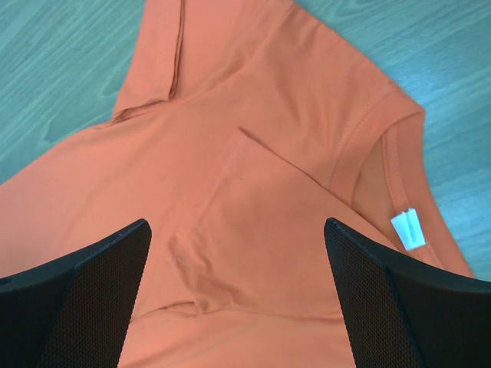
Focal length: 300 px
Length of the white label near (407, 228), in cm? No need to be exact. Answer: It measures roughly 3 centimeters.
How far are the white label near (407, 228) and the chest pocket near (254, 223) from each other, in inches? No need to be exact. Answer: Approximately 5 inches.
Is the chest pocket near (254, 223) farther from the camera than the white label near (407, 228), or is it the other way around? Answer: The chest pocket sits farther back.
